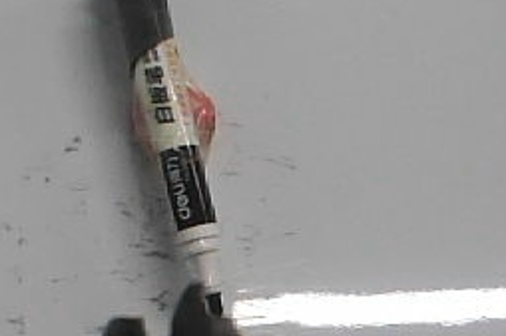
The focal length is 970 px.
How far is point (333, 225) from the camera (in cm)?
34.9
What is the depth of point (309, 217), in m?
0.349
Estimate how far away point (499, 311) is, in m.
0.343
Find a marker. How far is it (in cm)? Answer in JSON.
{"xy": [170, 108], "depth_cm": 33.0}
